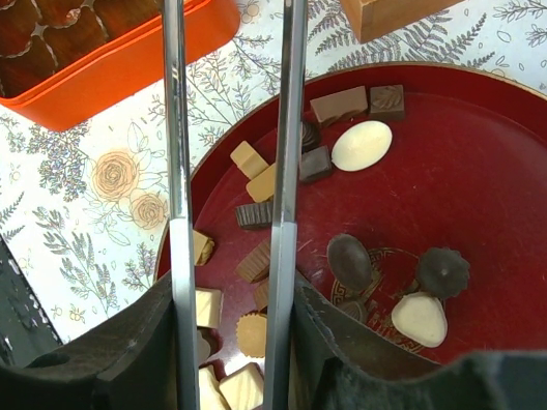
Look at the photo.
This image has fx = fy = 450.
After exchanging the two side halves of this picture, would the left half contain the part of the plate near x=539, y=178?
[1] yes [2] no
[1] yes

If the camera pans left, will the plate near x=539, y=178 drift toward the middle of the frame?
[1] no [2] yes
[1] no

